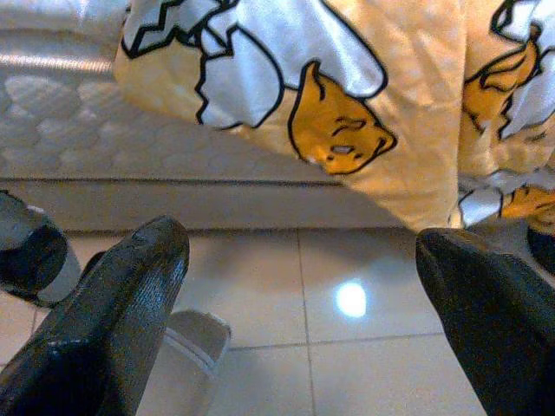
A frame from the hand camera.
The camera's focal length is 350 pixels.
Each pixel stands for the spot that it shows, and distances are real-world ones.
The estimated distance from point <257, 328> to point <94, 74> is 580 mm.
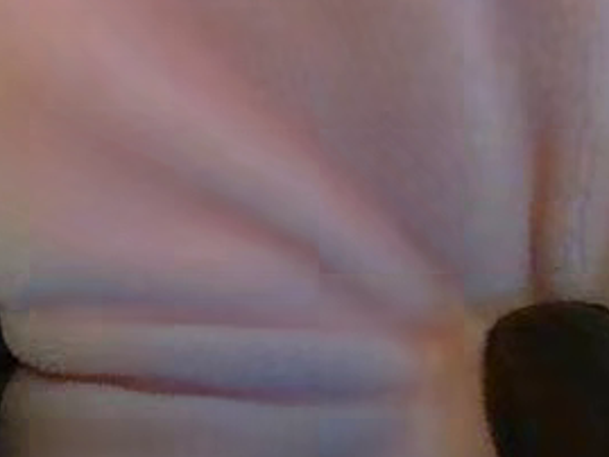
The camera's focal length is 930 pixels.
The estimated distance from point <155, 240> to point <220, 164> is 9 mm.
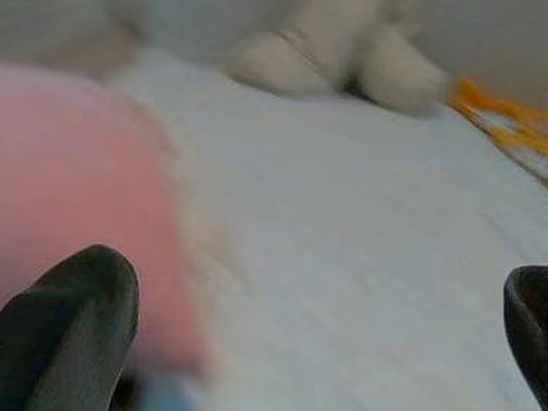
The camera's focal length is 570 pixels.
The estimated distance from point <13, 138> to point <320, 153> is 587 mm.
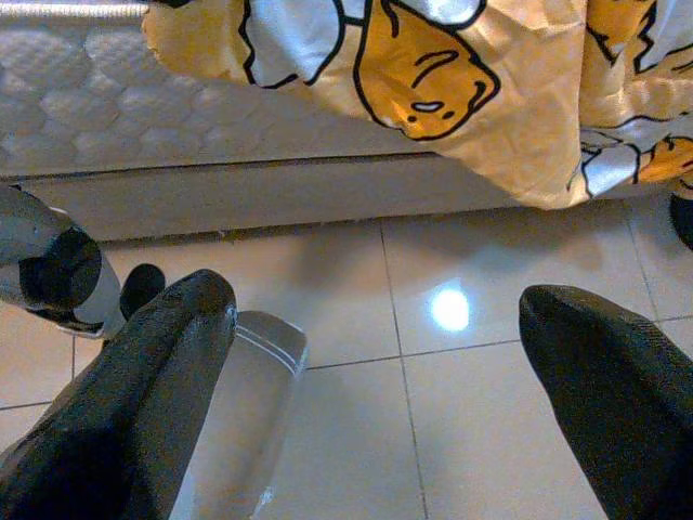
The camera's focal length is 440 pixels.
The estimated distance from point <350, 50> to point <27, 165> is 387 mm.
